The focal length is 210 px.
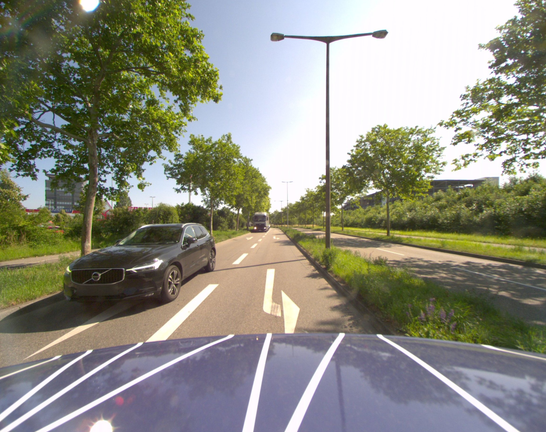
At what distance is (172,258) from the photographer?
459 centimetres

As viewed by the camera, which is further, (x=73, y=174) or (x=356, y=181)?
(x=356, y=181)

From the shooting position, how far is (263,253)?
12159mm

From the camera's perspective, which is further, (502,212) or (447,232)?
(447,232)

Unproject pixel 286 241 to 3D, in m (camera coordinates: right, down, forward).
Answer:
(1.17, 2.45, 20.40)

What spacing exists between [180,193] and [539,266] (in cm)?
2275

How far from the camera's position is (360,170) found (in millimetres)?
22437

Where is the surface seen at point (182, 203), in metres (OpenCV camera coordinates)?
(-14.96, -1.88, 35.21)

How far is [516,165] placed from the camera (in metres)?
10.6

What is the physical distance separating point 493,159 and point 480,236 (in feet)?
46.3

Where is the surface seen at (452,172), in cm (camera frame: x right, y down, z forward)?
(1017, -246, 1256)

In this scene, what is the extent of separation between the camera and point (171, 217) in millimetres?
25623

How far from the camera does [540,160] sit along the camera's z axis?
10.5 metres

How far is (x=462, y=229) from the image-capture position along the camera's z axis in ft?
85.1

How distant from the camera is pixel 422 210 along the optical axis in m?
38.7

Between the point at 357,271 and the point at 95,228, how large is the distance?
19027mm

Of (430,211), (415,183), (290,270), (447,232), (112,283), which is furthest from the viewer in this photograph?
(430,211)

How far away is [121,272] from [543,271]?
12.8 meters

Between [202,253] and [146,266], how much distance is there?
8.31 ft

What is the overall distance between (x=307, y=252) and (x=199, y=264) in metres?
5.69

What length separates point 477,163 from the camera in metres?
11.8

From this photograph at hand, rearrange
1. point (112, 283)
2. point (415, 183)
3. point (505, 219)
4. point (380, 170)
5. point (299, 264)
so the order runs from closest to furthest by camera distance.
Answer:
point (112, 283) → point (299, 264) → point (415, 183) → point (380, 170) → point (505, 219)

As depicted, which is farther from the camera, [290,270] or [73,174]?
[73,174]
